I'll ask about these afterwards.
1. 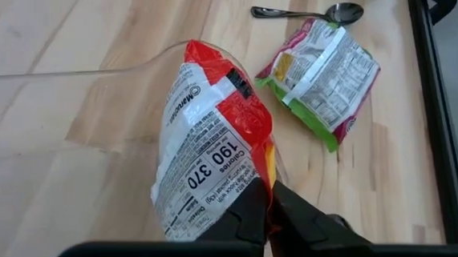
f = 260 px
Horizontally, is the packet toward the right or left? right
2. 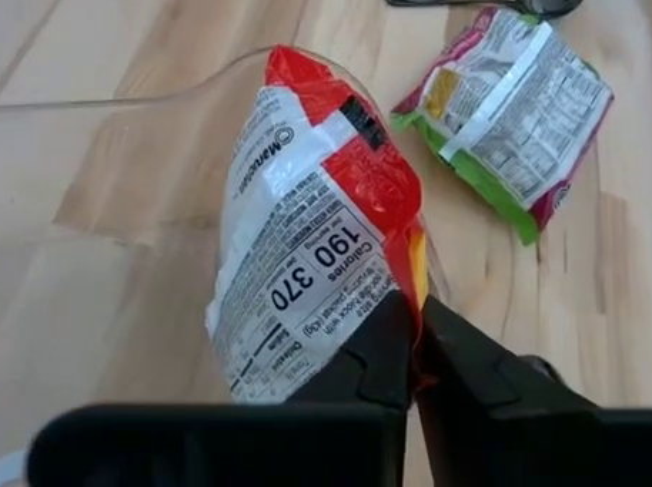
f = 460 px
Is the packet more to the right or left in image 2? right
